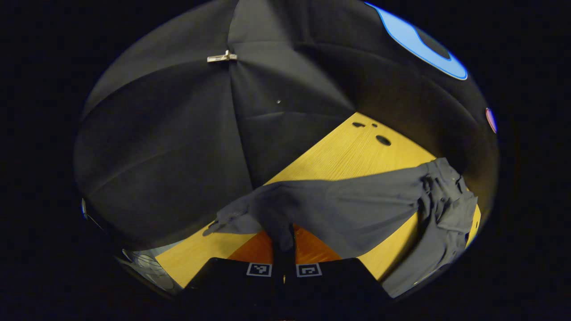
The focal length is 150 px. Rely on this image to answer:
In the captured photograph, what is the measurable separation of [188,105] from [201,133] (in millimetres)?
125

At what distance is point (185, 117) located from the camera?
35.9cm

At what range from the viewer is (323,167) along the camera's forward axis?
0.906 feet

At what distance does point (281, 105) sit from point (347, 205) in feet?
1.584

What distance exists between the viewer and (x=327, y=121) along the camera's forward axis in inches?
22.26

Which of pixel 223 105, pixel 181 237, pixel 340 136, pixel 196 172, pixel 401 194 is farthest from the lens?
pixel 181 237

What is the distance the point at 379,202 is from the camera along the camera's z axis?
202mm

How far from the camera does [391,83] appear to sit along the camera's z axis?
0.277m

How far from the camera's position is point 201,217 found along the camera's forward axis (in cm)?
61.1

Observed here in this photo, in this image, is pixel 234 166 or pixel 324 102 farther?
pixel 234 166

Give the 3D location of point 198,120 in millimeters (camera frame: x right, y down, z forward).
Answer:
(-290, -164, 395)

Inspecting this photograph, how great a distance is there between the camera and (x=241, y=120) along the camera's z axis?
19.79 inches

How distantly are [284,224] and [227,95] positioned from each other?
468 mm

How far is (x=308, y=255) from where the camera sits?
84 millimetres

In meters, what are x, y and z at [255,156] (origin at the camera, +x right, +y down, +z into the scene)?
(-0.132, -0.036, 0.631)

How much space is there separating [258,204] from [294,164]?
120mm

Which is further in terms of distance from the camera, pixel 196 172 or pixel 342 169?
pixel 196 172

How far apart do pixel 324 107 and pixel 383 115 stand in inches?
9.53

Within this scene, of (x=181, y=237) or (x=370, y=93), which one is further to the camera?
(x=181, y=237)

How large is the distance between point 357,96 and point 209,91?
51.9cm

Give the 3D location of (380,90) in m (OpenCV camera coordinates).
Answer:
(0.313, -0.272, 0.334)

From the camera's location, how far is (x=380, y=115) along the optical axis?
0.425 meters

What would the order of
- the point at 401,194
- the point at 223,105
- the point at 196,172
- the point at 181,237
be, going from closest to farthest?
the point at 401,194
the point at 223,105
the point at 196,172
the point at 181,237
